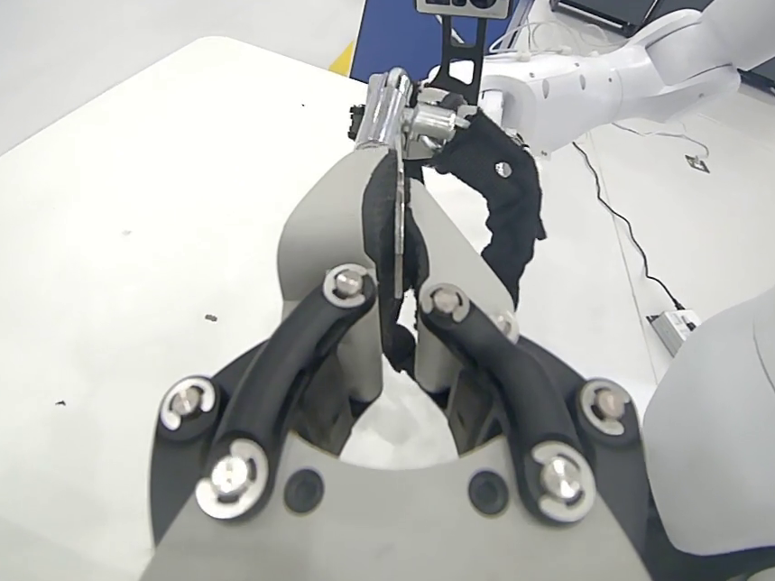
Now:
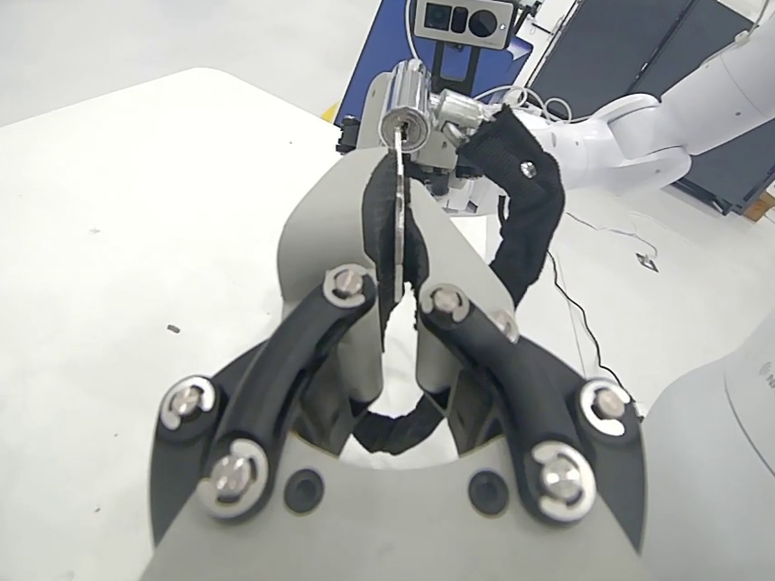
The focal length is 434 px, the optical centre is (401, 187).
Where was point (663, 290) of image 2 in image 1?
[714, 194]
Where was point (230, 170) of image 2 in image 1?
[246, 147]
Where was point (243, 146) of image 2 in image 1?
[256, 118]
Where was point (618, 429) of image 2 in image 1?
on the gripper
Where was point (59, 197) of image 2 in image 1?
[89, 203]
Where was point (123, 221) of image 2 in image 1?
[150, 218]
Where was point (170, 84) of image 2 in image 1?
[176, 62]
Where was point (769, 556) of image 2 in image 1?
out of view
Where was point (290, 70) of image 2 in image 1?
[305, 8]
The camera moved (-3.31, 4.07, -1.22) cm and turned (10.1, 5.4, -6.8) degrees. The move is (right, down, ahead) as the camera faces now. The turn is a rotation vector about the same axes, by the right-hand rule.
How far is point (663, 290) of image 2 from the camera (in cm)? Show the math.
Same point in image 1: (714, 194)
Lens distortion: too large to triangulate
Estimated depth ≈ 231.4 cm
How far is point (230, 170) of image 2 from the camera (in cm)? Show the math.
Same point in image 1: (246, 147)
Lens distortion: small
With the camera's turn undone = (246, 147) rotated by (-10.1, -5.4, 6.8) degrees = (200, 202)
Disparity in y = 202 − 170 = 32 px
Pixels from centre = 202 − 187 = 15 px
Depth = (focal length × move down − pixels from centre × move ahead) / disparity = (434 × 4.07 − 15 × (-1.22)) / 32 = (1766.38 − (-18.3)) / 32 = 1784.68 / 32 = 55.8 cm
